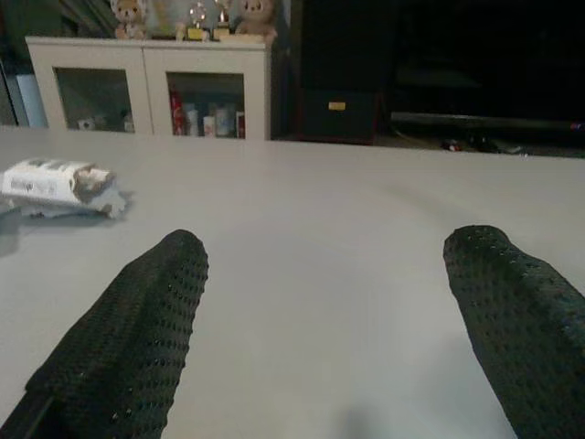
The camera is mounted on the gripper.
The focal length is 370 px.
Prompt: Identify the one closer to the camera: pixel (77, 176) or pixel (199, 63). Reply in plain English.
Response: It's pixel (77, 176).

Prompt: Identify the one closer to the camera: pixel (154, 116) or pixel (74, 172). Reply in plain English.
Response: It's pixel (74, 172).

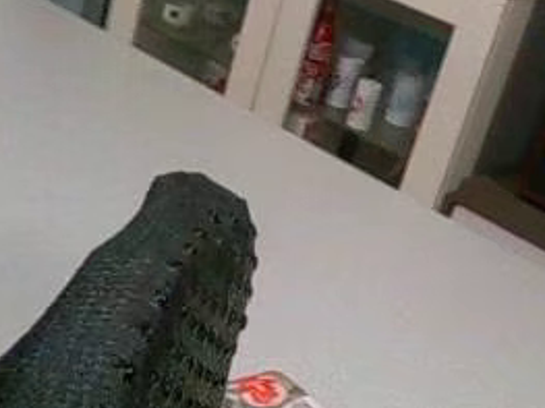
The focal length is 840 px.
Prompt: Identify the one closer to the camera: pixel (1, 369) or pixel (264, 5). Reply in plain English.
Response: It's pixel (1, 369).

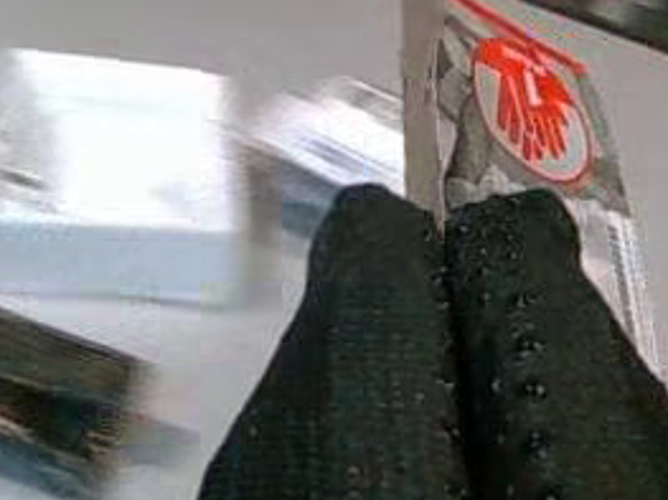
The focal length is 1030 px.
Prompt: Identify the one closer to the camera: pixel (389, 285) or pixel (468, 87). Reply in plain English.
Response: It's pixel (389, 285).

